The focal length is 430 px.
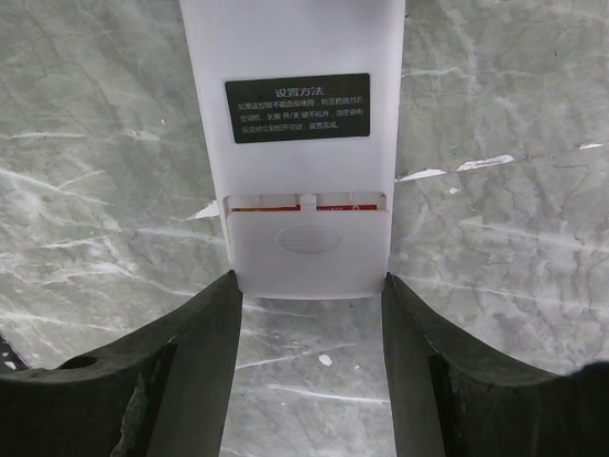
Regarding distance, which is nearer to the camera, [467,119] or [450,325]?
[450,325]

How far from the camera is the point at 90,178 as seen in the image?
147 mm

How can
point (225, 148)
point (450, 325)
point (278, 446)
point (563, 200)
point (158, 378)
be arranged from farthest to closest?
1. point (278, 446)
2. point (563, 200)
3. point (225, 148)
4. point (450, 325)
5. point (158, 378)

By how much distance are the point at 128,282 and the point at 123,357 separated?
103 mm

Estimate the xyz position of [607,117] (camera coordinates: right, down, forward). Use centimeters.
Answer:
(9.5, -3.5, 13.0)

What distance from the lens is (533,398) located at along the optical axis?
4.1cm

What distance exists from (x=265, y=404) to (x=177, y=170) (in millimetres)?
129

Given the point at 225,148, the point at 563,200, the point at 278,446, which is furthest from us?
the point at 278,446

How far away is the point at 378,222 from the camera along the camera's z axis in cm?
13.2

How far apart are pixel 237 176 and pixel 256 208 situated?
0.011 meters

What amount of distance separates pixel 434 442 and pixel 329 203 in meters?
0.077

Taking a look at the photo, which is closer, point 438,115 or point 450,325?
point 450,325

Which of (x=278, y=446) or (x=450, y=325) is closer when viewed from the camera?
(x=450, y=325)

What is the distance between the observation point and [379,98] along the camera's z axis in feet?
0.363

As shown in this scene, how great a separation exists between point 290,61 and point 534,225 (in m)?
0.107

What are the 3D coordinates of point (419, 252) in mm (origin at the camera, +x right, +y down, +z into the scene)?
(43, 9, 161)

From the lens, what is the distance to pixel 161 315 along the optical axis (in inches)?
7.15

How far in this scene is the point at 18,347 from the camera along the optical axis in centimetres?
19.5

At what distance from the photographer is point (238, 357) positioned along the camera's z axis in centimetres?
19.5

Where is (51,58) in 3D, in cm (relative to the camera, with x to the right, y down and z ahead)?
(-7.3, -4.9, 12.7)

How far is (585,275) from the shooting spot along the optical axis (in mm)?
166

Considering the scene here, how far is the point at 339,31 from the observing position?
102 millimetres

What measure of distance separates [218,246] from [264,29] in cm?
8.3
